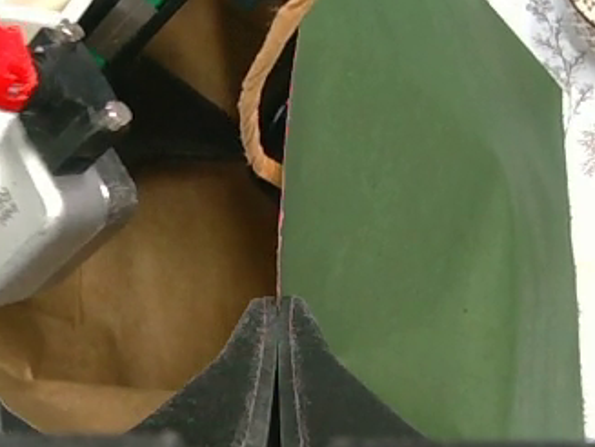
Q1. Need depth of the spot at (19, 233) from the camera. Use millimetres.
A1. I'd estimate 132 millimetres.

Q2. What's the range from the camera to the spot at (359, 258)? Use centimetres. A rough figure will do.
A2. 17 centimetres from the camera.

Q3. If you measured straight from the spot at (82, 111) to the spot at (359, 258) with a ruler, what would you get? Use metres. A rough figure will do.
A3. approx 0.08 metres

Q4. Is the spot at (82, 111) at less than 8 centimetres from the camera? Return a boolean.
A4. false

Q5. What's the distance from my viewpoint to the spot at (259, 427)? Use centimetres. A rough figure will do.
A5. 8 centimetres from the camera.

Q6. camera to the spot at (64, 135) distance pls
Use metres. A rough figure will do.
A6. The spot at (64, 135) sits about 0.13 metres away.

